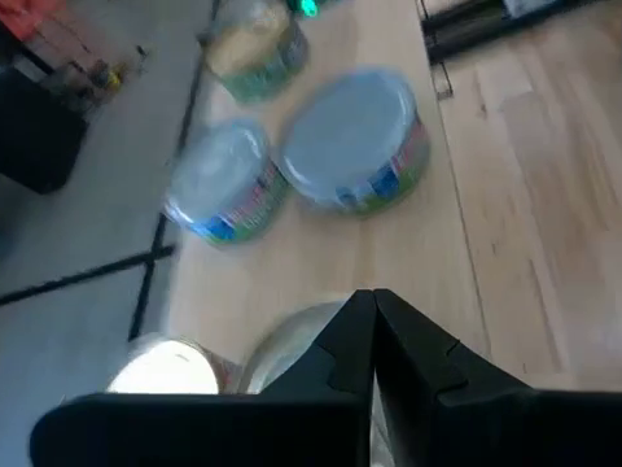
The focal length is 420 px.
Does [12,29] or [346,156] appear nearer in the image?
[346,156]

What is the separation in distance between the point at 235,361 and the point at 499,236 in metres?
0.238

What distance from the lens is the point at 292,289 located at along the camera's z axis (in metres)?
0.242

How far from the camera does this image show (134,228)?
7.356 feet

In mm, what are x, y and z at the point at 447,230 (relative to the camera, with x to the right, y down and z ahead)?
(70, -2, 209)

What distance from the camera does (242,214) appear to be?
0.269 meters

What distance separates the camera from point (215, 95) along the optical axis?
40.1cm

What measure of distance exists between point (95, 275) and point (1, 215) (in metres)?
1.485

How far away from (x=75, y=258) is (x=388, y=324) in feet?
8.686

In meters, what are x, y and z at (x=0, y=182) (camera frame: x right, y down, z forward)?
(-2.254, -0.373, 3.184)

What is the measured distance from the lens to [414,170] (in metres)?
0.228

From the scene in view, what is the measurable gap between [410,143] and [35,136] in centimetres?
315.2

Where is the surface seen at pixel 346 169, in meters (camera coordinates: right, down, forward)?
(0.019, -0.034, 0.225)

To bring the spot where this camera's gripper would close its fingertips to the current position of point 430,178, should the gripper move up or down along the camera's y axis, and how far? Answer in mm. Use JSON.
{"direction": "up", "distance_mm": 51}

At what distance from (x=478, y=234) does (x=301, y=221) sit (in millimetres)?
176

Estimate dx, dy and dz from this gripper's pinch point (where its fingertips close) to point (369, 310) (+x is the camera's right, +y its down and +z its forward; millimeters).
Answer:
(-5, -3, -19)

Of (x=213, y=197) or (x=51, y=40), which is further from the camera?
(x=51, y=40)

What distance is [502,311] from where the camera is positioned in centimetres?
31.5

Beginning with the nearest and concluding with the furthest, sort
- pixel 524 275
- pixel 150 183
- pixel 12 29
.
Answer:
1. pixel 524 275
2. pixel 150 183
3. pixel 12 29

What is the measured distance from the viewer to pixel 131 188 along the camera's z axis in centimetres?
244.7

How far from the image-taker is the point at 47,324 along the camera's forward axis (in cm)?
222.3

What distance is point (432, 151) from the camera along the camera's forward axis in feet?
0.787

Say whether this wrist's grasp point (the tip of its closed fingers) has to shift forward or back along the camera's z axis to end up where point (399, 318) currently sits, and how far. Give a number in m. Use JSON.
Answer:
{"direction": "back", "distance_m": 0.023}

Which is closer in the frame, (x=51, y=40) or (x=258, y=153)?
(x=258, y=153)

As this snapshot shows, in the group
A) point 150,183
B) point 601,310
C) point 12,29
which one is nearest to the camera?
point 601,310

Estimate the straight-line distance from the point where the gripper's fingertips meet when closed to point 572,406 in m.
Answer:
0.075

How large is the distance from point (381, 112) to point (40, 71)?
4425mm
